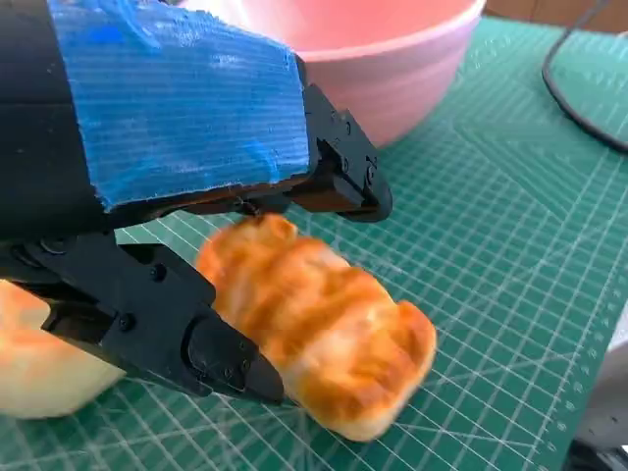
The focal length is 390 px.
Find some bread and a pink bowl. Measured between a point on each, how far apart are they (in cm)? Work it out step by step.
Bread: pixel (351, 352), depth ≈ 12.9 cm
Pink bowl: pixel (385, 58), depth ≈ 17.3 cm
Offset across the image ≈ 12.1 cm
Depth offset = 17.3 - 12.9 = 4.4 cm
Straight-line distance = √(offset across the image² + depth offset²) = √(12.1² + 4.4²) = 12.9 cm
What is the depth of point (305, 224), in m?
0.23
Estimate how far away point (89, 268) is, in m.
0.07
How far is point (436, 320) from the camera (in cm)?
18.0
